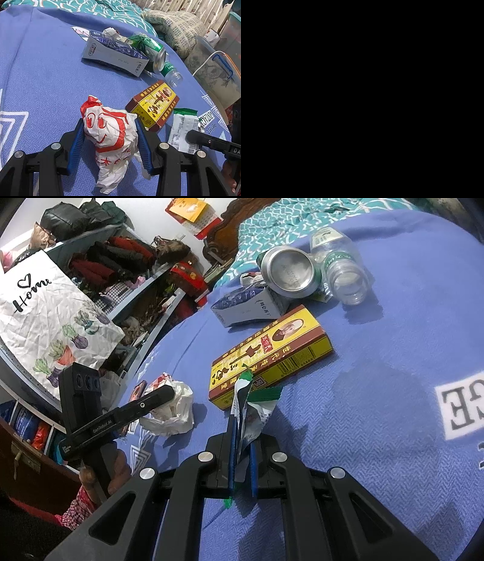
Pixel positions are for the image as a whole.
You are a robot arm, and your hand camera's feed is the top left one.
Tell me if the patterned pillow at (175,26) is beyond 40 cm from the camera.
Yep.

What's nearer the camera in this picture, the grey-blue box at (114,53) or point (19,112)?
point (19,112)

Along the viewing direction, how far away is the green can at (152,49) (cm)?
24.3

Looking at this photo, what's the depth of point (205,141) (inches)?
6.2

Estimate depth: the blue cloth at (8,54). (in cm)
14.1

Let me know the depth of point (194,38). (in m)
0.683

